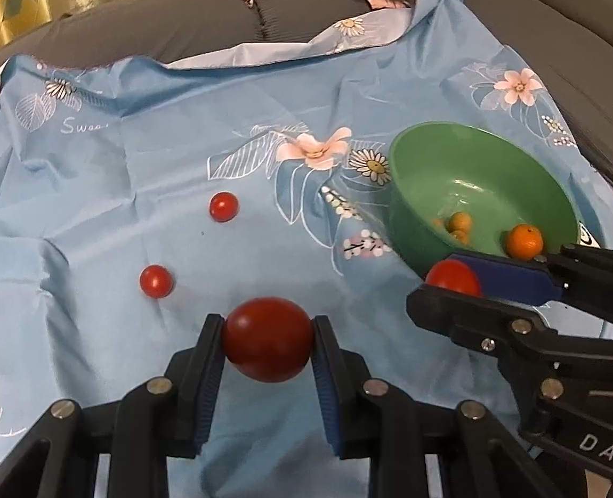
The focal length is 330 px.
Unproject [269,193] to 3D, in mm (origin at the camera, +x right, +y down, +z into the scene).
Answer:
(-39, -58, 339)

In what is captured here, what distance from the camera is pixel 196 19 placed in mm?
469

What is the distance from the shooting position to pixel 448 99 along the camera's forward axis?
0.571m

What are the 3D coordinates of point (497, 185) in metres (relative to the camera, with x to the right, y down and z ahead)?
(0.228, -0.072, 0.334)

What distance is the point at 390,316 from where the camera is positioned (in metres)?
0.238

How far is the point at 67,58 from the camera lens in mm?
359

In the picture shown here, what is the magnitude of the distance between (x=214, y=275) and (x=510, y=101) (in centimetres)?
67.9

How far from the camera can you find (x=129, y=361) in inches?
8.57

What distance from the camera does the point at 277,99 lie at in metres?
0.476

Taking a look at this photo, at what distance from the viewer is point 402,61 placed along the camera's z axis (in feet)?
1.961

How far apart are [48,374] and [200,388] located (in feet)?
0.660

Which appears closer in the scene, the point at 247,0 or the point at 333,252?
the point at 333,252

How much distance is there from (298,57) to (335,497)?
0.650 metres

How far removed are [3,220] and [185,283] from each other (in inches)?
11.77

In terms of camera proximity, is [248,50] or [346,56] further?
[346,56]

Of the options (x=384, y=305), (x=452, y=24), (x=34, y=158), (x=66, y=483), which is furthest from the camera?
(x=452, y=24)

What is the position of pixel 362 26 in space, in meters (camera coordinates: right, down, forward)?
(0.127, -0.449, 0.549)

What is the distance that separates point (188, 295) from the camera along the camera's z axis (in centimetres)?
26.2

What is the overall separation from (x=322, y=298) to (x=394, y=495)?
220 millimetres

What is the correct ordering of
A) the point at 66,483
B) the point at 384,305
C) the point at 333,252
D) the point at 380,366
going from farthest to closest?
the point at 333,252 → the point at 384,305 → the point at 380,366 → the point at 66,483

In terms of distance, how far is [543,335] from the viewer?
0.079 m

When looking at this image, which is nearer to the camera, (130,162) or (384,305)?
(384,305)

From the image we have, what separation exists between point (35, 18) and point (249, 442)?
3.582ft
